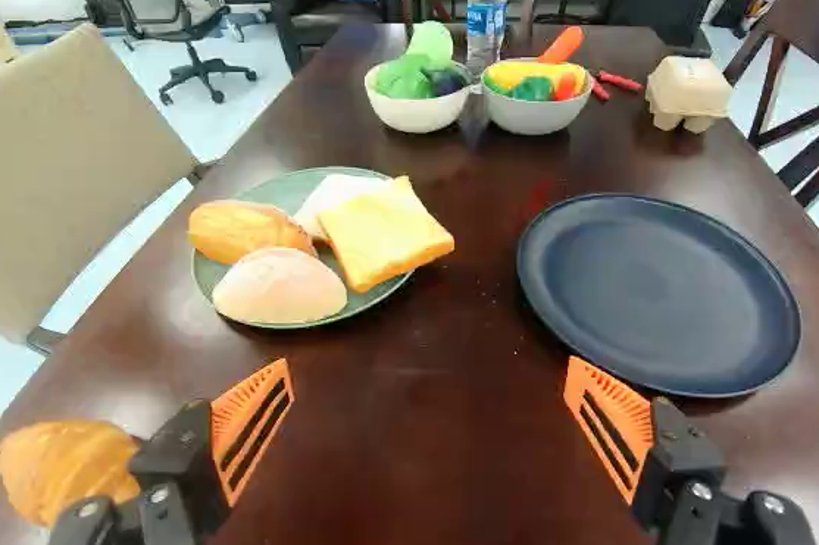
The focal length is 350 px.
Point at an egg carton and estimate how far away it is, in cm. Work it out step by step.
Position in the image: (688, 90)
Opposite edges: (684, 128), (693, 58)
Size in the image = √((693 − 684)² + (128 − 58)²) = 71 px
Real size ≈ 10.9 cm
Distance = focal length × real size ÷ size in the image = 350 × 10.9 ÷ 71 = 53.7 cm
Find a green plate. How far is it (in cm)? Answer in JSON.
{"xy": [297, 190], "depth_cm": 45.5}
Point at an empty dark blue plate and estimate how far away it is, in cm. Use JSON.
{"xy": [659, 293], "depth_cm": 34.5}
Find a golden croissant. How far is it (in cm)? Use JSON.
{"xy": [68, 469], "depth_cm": 21.8}
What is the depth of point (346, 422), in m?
0.277
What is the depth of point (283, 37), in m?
2.127
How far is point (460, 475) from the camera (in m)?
0.252
